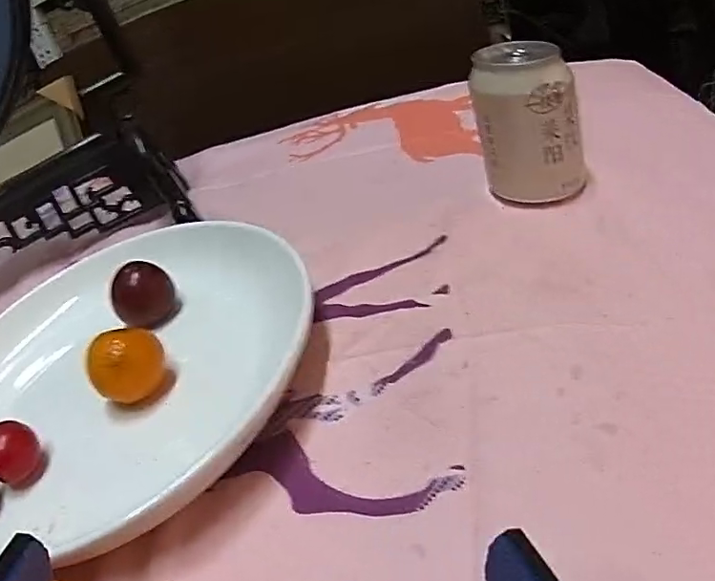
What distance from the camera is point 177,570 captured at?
20.2cm

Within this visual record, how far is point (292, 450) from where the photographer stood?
0.786ft

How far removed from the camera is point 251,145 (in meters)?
0.562

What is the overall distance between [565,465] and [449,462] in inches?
1.76

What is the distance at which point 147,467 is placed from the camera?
0.795 feet

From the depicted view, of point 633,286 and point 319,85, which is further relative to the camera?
point 319,85

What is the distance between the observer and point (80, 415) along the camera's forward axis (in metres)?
0.288

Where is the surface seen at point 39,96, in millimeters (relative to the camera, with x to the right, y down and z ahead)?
(-641, -432, 1056)

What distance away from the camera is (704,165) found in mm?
334

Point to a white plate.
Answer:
[184,443]

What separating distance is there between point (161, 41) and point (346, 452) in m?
1.073

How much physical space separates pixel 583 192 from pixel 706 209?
8.0 cm

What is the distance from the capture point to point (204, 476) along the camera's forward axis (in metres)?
0.204

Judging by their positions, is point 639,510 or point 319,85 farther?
point 319,85

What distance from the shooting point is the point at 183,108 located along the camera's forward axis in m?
1.128

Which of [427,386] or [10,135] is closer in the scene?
[427,386]

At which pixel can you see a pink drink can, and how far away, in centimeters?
[528,136], 32.2 centimeters

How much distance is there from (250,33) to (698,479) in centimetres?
108.1

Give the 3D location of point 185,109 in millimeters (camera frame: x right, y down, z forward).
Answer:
(-337, -378, 1127)
